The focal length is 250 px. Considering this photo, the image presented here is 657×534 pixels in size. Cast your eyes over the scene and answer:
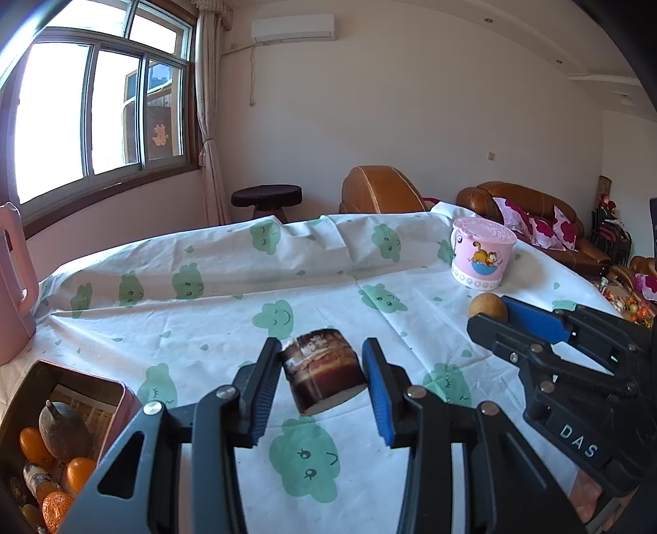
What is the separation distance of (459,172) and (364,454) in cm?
274.2

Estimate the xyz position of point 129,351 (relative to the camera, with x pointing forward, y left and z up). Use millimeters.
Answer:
(197, 199, -72)

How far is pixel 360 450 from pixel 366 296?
188mm

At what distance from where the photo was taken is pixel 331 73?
175.0 centimetres

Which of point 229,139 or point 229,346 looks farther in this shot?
point 229,139

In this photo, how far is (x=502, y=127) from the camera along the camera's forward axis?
1.819 metres

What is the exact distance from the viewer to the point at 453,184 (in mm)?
2211

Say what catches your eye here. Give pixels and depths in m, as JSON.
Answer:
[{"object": "brown printed can", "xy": [325, 370], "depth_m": 0.095}]

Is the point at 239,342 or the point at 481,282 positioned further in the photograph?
the point at 481,282

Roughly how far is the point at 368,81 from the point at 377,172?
134.3cm

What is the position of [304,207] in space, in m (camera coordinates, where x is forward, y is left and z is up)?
(2.392, 0.167, 0.725)

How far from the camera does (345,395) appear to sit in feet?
0.321

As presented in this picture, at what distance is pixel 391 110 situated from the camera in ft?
6.259

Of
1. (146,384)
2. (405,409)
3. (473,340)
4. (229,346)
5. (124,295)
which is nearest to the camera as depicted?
(405,409)

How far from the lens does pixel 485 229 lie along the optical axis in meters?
0.303

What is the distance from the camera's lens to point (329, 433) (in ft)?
0.492

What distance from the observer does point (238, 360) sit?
208 mm

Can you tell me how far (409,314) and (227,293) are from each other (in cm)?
21.8
